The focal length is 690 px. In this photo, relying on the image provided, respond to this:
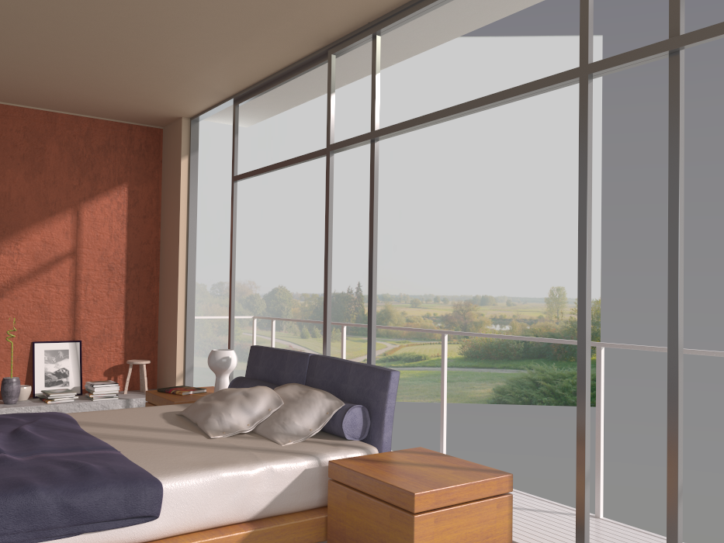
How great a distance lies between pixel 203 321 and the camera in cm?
2432

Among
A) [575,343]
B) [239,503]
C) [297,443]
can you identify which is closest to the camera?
[239,503]

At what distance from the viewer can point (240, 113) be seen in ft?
23.0

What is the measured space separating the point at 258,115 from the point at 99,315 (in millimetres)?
2660

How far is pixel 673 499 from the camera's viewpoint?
2814 millimetres

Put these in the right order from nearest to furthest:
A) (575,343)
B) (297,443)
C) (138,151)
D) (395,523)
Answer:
(395,523) → (297,443) → (575,343) → (138,151)

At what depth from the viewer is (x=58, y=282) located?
6.98 metres

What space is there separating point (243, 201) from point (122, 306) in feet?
56.9

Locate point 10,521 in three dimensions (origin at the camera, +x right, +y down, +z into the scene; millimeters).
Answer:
(-1269, 904, 2479)

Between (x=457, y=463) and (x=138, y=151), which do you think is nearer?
(x=457, y=463)

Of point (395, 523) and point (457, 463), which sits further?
point (457, 463)

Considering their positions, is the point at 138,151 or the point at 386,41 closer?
the point at 386,41

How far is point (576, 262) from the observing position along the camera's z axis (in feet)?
76.9

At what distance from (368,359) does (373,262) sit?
65cm

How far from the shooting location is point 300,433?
3.59 metres

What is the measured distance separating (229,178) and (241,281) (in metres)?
3.72

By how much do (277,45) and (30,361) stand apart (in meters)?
4.09

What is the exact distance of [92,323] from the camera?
7166mm

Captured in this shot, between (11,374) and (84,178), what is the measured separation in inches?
82.9

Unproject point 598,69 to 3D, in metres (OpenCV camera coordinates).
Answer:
(1.08, -0.92, 3.14)

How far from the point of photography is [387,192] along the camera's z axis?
23999 millimetres

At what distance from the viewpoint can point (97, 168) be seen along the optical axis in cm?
722

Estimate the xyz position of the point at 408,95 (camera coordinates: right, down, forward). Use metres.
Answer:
(1.63, -6.16, 24.06)
